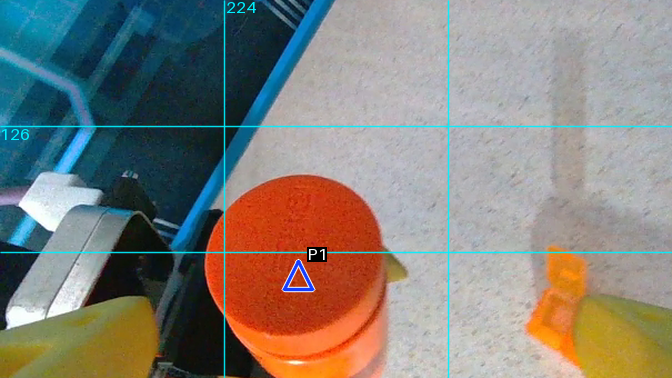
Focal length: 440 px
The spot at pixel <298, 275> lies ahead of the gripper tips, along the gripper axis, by 2 centimetres.
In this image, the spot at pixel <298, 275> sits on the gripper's left.
